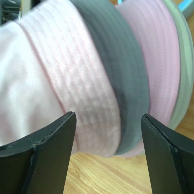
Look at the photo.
Operator: With a tolerance of 0.01 m, is the gripper pointed at the grey brim at (127, 72)?
Robot: No
Operator: How far is the grey brim at (127, 72) beyond where the jaws currently end, along the gripper axis? Reply in plain English.
Robot: Projected onto the approach axis, the distance from the fingertips to the grey brim at (127, 72) comes to 0.047 m.
